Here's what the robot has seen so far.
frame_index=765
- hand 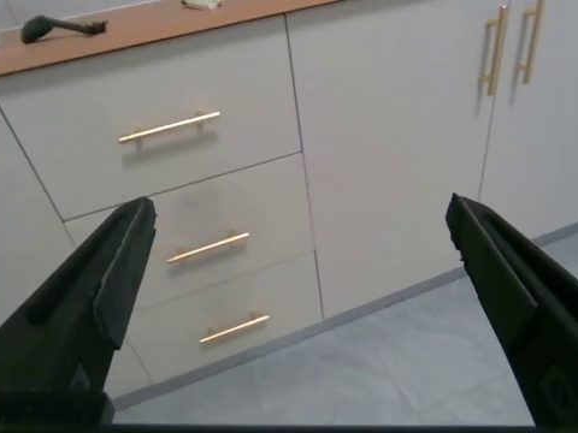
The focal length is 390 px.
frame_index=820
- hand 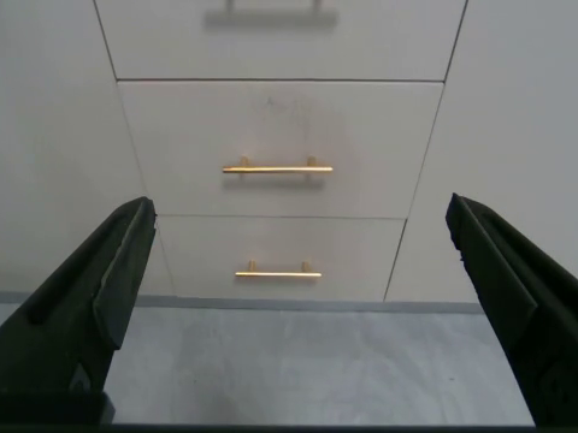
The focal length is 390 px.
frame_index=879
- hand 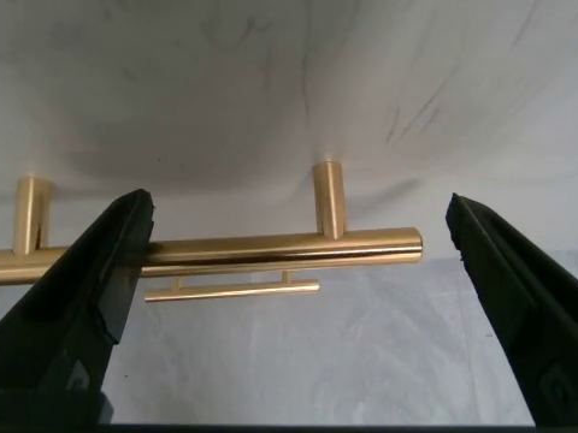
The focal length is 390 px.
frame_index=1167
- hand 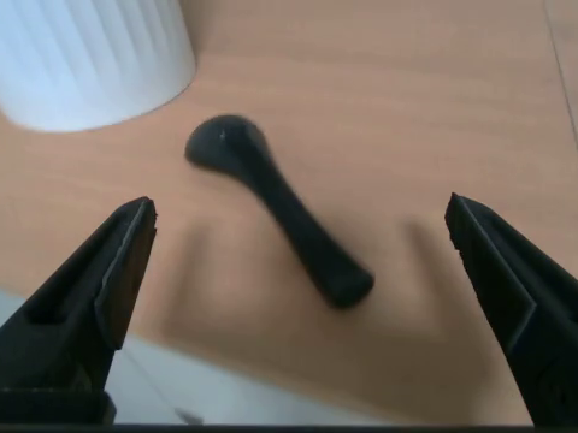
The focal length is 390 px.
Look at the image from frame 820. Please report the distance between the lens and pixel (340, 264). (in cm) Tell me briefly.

76.9 cm from the camera.

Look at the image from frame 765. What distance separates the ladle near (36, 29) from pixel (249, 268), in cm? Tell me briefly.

Estimated: 55.5 cm.

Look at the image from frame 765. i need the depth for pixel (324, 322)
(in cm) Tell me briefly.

102.2 cm.

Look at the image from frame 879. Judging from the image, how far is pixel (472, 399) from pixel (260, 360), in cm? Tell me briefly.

It's about 28.4 cm.

